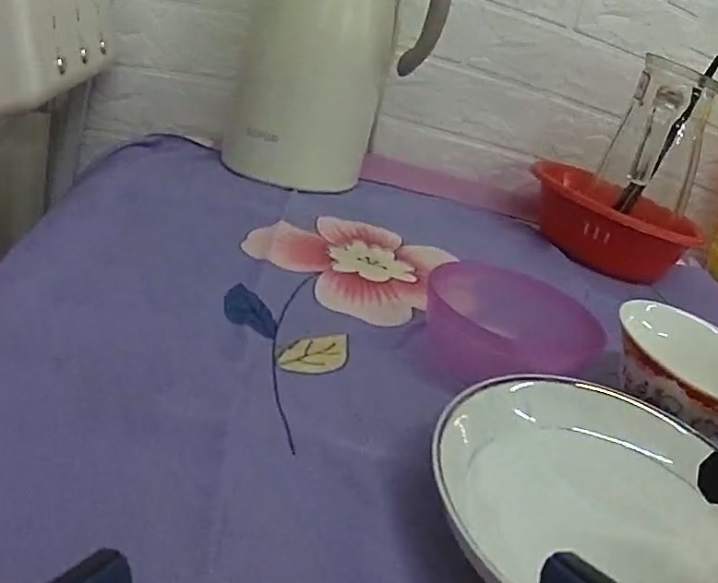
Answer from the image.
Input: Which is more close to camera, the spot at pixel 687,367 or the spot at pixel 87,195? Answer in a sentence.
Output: Checking the spot at pixel 687,367 against the spot at pixel 87,195, the one with less depth is the spot at pixel 687,367.
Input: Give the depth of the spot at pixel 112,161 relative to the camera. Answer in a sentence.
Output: The camera depth at the spot at pixel 112,161 is 0.55 m.
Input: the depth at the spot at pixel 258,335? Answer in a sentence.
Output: The camera's distance to the spot at pixel 258,335 comes out to 0.35 m.
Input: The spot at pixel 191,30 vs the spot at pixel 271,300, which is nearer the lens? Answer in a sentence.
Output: In the comparison between the spot at pixel 191,30 and the spot at pixel 271,300, the closer to the camera is the spot at pixel 271,300.
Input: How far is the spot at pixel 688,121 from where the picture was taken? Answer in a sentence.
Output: The estimated depth of the spot at pixel 688,121 from the camera is 0.57 m.
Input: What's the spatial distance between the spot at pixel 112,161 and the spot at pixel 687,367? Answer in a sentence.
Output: The real-world distance between the spot at pixel 112,161 and the spot at pixel 687,367 is approximately 0.47 m.
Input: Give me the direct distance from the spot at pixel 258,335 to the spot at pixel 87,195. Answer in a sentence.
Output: Going straight from the spot at pixel 258,335 to the spot at pixel 87,195 covers 0.21 m.
